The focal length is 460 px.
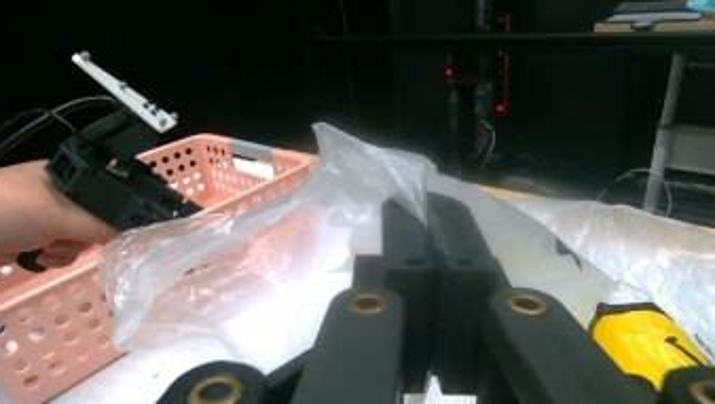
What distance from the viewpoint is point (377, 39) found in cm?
130.1

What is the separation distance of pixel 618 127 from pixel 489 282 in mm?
1729

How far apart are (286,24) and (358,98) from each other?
32.1cm

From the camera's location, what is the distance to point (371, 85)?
4.972 feet

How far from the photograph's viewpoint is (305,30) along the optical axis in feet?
4.681

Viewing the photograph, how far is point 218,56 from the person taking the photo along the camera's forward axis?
1342 millimetres

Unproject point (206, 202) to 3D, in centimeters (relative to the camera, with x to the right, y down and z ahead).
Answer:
(-18.5, 0.1, 57.7)

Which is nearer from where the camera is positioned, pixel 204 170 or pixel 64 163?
pixel 64 163

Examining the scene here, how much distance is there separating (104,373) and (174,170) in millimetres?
275

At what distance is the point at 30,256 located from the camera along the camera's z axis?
0.356m

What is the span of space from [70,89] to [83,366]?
2.998 feet

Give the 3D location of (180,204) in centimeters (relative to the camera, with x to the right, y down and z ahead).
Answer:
(-15.4, 0.2, 41.3)

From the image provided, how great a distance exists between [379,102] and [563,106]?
0.740m

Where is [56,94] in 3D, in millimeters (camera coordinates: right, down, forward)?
(-639, -229, 1017)

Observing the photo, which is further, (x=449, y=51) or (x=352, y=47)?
(x=352, y=47)

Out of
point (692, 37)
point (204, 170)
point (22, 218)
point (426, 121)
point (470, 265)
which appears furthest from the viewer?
point (426, 121)

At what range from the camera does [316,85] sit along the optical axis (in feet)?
4.876

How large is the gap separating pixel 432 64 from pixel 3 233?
56.30 inches

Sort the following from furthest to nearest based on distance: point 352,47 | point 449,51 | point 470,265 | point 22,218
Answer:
point 352,47 → point 449,51 → point 22,218 → point 470,265

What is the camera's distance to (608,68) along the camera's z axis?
1.517m

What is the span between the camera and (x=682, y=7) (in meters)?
1.083

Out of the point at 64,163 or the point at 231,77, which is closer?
the point at 64,163

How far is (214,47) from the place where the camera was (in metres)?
1.331
